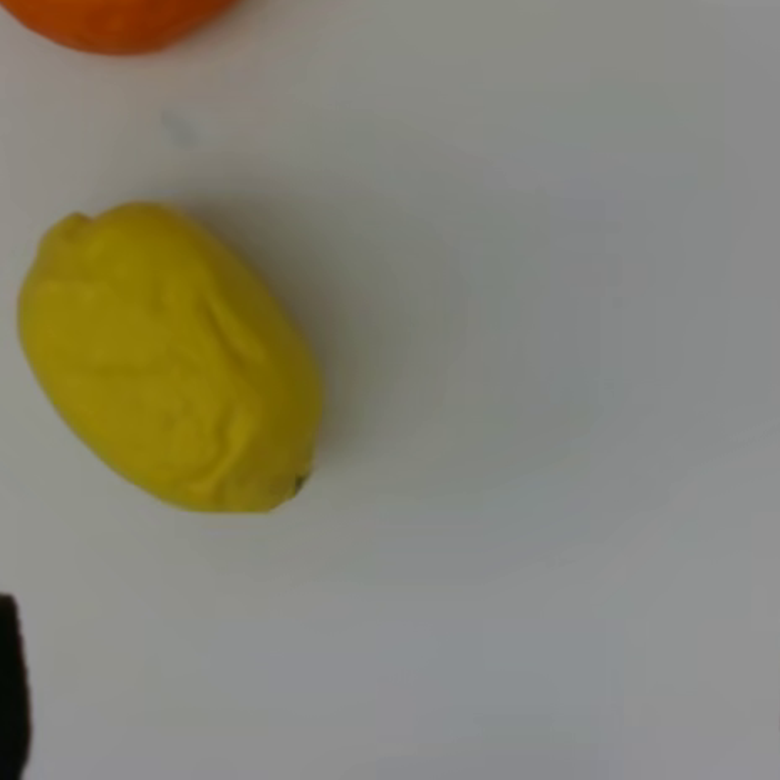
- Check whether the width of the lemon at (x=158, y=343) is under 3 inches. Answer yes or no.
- yes
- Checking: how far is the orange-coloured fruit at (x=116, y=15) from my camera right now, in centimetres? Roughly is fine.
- approximately 24 centimetres
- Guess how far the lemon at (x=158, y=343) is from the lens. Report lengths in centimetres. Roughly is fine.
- approximately 23 centimetres
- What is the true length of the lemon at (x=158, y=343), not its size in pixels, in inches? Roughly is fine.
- approximately 3 inches
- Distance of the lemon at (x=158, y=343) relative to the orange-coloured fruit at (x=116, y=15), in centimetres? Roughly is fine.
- approximately 8 centimetres
